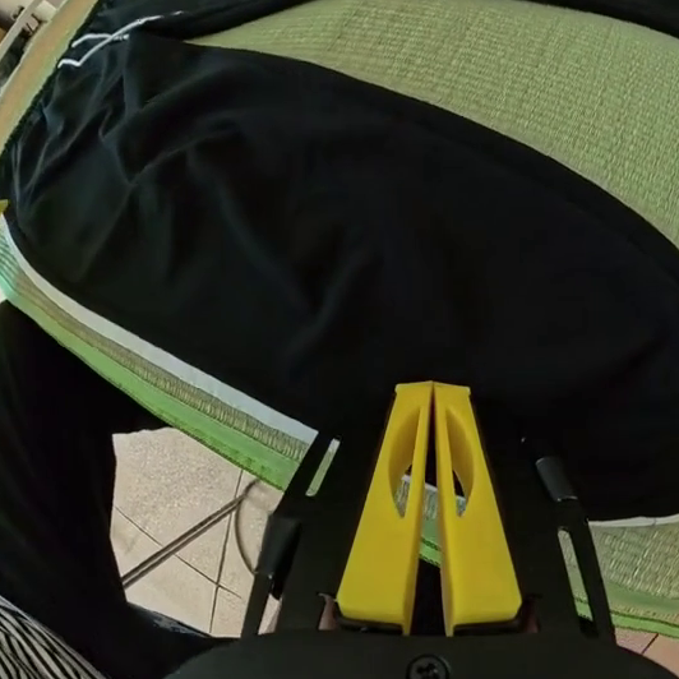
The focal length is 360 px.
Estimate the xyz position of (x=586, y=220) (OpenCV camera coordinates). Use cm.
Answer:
(13.2, -7.3, 16.5)

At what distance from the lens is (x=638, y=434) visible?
0.145 meters

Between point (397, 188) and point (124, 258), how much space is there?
210 mm

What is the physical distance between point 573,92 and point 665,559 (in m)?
0.316

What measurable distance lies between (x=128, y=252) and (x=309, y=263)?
0.156 m

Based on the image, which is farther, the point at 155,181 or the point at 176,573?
the point at 176,573

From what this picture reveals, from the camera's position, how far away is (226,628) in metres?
0.881

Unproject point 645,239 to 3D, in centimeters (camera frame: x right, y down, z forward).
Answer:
(16.8, -6.6, 15.2)

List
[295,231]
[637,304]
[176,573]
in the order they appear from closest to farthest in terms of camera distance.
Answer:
[637,304] → [295,231] → [176,573]

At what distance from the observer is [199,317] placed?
237 mm

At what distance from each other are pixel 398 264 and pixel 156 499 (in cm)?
110.3

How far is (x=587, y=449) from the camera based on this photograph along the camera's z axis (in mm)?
155

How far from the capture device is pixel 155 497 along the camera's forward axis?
974 millimetres

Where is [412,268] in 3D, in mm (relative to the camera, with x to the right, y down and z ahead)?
(39, -40, 196)

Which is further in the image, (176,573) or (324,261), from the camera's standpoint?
(176,573)

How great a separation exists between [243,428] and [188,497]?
88.8 centimetres

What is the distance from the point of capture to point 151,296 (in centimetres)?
25.0

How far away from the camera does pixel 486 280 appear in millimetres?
182

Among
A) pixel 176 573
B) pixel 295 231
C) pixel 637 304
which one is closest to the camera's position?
pixel 637 304

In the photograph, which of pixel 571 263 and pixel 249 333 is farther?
pixel 249 333

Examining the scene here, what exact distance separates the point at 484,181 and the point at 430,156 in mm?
35

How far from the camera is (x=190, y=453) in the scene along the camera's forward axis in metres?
0.935

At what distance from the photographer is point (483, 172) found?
186 mm
